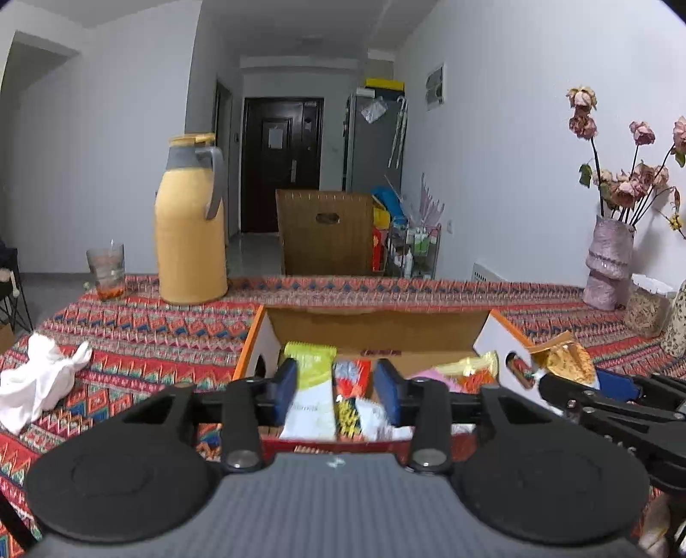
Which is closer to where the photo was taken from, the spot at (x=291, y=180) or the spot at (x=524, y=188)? the spot at (x=524, y=188)
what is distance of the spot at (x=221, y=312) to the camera approximately 0.54 m
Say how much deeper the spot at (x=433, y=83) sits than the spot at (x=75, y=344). approximately 1.66 m
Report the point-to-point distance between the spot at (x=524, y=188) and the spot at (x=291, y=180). approximately 3.94 m
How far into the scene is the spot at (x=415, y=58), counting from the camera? approximately 2.36 m
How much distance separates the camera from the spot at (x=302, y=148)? approximately 4.48 m
